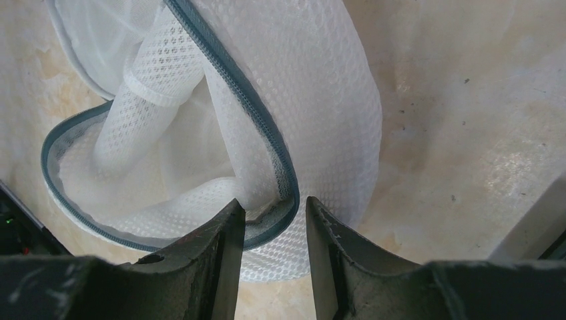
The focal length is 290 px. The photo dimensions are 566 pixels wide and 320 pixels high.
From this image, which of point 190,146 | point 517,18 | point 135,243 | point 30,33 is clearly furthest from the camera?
point 30,33

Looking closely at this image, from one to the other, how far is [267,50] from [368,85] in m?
0.049

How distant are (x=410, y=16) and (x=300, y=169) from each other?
8.4 centimetres

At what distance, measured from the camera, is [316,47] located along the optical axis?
119 mm

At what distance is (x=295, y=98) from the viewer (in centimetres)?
12.4

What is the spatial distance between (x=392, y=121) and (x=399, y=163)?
0.071ft

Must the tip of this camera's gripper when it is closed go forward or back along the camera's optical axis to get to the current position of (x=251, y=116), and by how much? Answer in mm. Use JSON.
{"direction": "back", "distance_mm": 28}

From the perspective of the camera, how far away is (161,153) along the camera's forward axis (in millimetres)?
225

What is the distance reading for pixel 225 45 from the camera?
108 millimetres

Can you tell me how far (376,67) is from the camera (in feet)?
0.456

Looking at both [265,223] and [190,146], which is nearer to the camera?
[265,223]

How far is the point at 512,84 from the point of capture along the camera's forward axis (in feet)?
0.379

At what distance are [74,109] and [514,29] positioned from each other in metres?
0.344

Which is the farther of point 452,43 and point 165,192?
point 165,192

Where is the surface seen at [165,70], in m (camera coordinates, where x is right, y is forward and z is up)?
(-0.058, 0.141, 0.045)

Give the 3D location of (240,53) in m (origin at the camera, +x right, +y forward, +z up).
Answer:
(-0.016, 0.110, 0.042)

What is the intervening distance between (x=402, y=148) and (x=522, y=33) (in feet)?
0.207

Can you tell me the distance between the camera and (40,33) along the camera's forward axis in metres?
0.278

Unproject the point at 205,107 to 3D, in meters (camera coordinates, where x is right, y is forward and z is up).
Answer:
(-0.053, 0.197, 0.038)

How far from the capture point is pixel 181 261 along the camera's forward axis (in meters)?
0.070

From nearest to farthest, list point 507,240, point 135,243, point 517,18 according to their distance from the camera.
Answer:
1. point 517,18
2. point 507,240
3. point 135,243

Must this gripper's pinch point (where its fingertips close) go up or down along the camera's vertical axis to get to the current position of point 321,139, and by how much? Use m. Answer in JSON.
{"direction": "up", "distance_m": 0.031}

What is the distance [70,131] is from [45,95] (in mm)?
197

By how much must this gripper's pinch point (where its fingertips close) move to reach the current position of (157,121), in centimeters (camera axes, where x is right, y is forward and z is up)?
(-7.0, 2.1, 4.5)

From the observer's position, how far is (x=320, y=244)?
0.320ft

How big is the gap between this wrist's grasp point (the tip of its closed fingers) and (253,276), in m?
0.047

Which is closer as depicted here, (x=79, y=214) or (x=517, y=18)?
(x=517, y=18)
